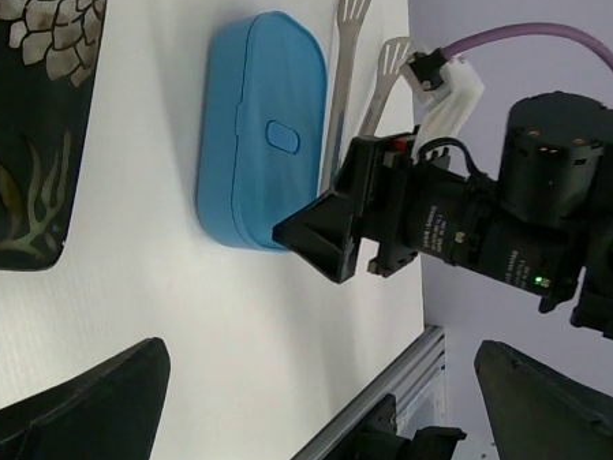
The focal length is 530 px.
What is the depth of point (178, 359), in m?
0.421
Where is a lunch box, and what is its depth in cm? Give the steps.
Pixel: (262, 126)
Edges: (252, 249), (272, 11)
Size in the image = sqrt((272 - 252)^2 + (249 - 11)^2) = 239 px
Physical size ≈ 18.4 cm
Depth = focal length * physical size / size in the image = 530 * 18.4 / 239 = 40.8 cm
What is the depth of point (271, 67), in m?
0.415
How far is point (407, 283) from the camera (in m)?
0.787
